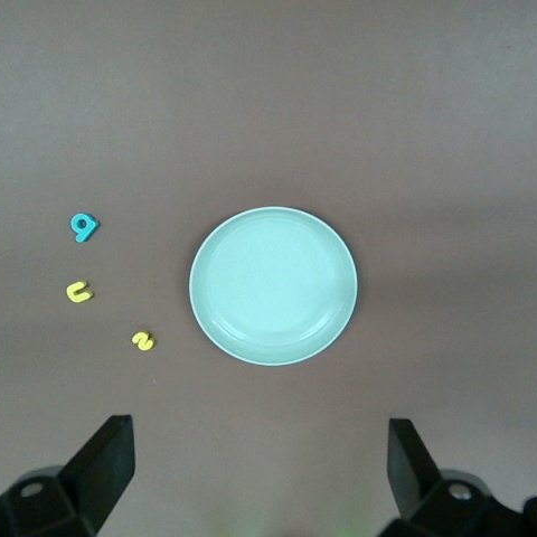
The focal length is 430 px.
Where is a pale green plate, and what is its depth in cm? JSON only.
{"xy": [273, 285], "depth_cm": 53.5}
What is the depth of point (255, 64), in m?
0.464
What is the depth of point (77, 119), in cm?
46.9
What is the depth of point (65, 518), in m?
0.095
